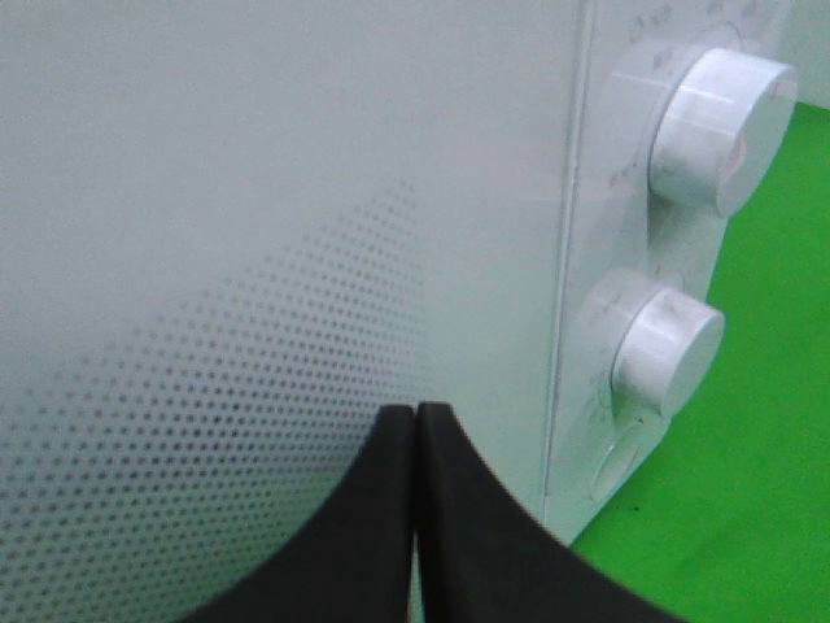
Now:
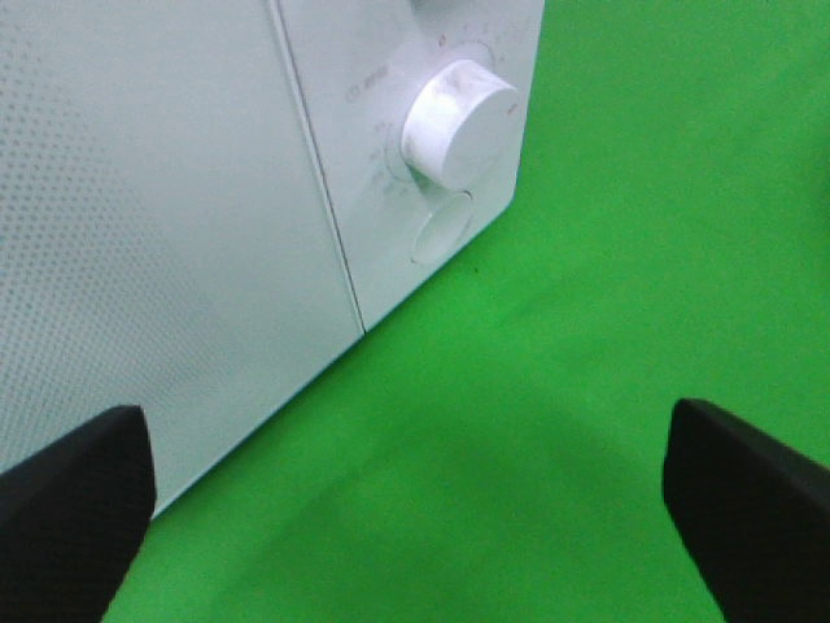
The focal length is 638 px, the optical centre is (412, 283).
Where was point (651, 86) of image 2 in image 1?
[769, 319]
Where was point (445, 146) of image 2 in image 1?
[669, 371]
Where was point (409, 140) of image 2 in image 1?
[624, 366]
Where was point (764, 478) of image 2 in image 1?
on the gripper
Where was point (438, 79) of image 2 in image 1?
[653, 307]
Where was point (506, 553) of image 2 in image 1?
out of view
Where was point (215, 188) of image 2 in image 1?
[481, 412]
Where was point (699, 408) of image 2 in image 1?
on the gripper
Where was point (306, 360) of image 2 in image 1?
hidden
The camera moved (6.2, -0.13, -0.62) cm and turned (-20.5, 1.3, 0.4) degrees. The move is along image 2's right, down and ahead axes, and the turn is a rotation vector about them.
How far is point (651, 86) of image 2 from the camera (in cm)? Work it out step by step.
Match in image 1: (769, 319)
Lens distortion: small
With the camera's turn undone = (769, 319) rotated by (20.5, -1.3, -0.4) degrees = (765, 83)
Shift in x = 765 - 651 = 114 px
Pixels from centre = 765 - 412 = 353 px
Depth = (focal length · move right - pixels from centre · move ahead) / shift = (638 · 6.2 - 353 · (-0.62)) / 114 = (3955.6 - (-218.86)) / 114 = 4174.46 / 114 = 36.6 cm
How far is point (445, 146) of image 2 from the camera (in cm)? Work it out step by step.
Match in image 1: (669, 371)
Lens distortion: small
With the camera's turn undone = (669, 371) rotated by (20.5, -1.3, -0.4) degrees = (656, 138)
Shift in x = 656 - 445 = 211 px
Pixels from centre = 656 - 412 = 244 px
Depth = (focal length · move right - pixels from centre · move ahead) / shift = (638 · 6.2 - 244 · (-0.62)) / 211 = (3955.6 - (-151.28)) / 211 = 4106.88 / 211 = 19.5 cm
